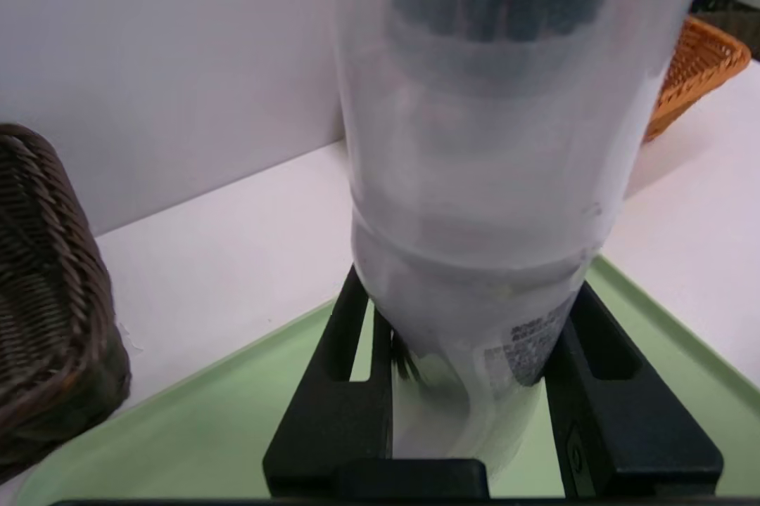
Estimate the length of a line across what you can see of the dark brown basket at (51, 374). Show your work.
True size ~ 17.8 cm
Edges: (51, 146), (51, 450)
Apparent size = 450 - 146 = 304 px
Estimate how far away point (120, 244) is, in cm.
36.2
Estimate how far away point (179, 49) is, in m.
0.31
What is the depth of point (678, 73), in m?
0.43
